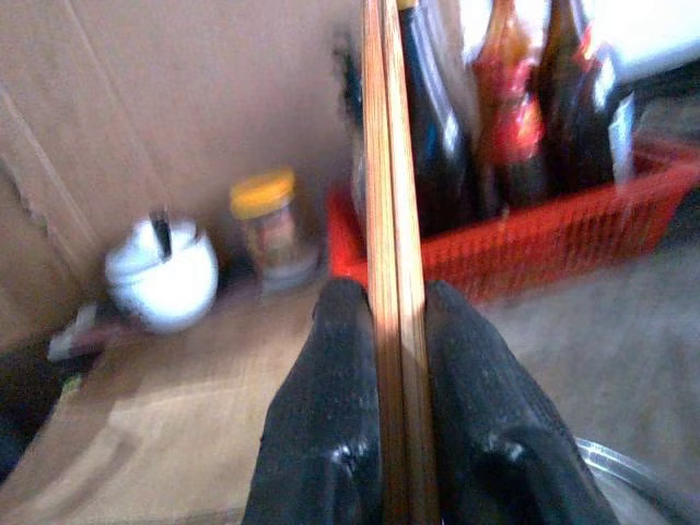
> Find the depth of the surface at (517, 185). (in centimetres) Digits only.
36.7
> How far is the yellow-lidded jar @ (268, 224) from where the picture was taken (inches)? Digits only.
18.5
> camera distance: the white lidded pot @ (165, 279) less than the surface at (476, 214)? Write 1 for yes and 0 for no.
0
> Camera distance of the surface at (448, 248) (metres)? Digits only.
0.340
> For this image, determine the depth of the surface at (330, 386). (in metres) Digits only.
0.062
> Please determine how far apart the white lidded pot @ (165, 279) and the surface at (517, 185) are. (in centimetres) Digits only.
35.4
